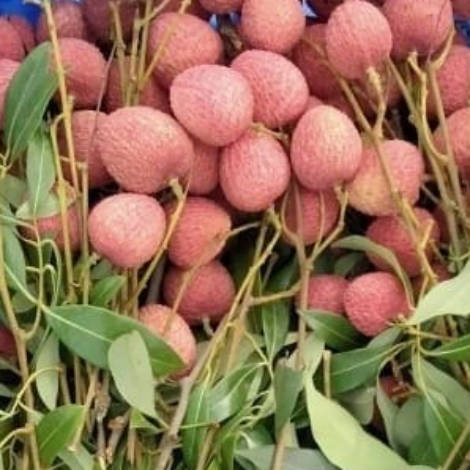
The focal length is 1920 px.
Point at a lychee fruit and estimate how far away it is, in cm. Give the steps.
Position in the image: (144, 149)
Edges: (100, 120), (186, 175)
Apparent span = sqrt((186 - 100)^2 + (175 - 120)^2) = 102 px
Actual span ≈ 4.2 cm
Distance from the camera = focal length * actual span / apparent span = 1920 * 4.2 / 102 = 79.1 cm
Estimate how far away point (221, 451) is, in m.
0.785
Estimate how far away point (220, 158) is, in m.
0.805
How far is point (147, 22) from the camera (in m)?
0.803
